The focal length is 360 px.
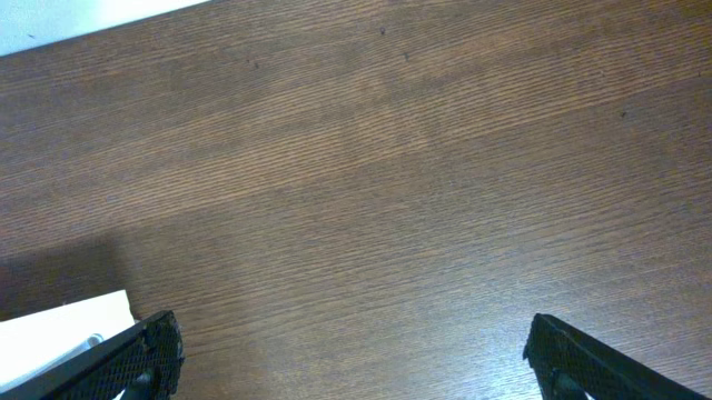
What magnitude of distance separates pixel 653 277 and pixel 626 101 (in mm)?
129

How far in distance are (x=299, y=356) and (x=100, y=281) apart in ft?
0.518

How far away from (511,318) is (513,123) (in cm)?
14.1

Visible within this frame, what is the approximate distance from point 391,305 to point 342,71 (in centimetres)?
17.4

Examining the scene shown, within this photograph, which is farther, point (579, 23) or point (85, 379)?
point (579, 23)

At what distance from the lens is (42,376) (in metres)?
0.062

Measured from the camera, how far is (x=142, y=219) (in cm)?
26.6

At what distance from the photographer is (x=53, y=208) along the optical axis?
0.268m

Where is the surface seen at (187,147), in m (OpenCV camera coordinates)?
(-0.123, -0.038, 0.267)

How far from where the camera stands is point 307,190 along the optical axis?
26.4cm

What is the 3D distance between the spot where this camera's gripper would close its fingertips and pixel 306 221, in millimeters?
173

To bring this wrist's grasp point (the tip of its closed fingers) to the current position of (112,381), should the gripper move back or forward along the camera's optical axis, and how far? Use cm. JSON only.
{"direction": "back", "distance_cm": 2.5}

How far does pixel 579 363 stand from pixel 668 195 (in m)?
0.263

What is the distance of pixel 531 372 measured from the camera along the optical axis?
0.258 m

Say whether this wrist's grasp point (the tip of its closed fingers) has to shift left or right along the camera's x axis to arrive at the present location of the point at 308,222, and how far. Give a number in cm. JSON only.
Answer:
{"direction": "left", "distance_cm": 3.2}

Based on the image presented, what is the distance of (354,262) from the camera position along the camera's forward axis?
0.861 feet

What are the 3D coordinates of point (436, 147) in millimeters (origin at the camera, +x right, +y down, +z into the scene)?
(61, -38, 263)

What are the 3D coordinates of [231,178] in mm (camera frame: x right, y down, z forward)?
(-89, -15, 265)

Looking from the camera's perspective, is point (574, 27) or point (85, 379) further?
point (574, 27)

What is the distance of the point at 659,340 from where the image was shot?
257 millimetres

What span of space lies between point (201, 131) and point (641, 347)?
0.356m

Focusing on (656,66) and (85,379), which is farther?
(656,66)

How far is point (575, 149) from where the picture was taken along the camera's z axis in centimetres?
26.2

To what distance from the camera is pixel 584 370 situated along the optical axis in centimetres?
7.2

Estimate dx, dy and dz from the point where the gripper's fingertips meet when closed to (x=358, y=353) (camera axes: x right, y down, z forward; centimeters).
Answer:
(0.5, 7.8, 16.6)
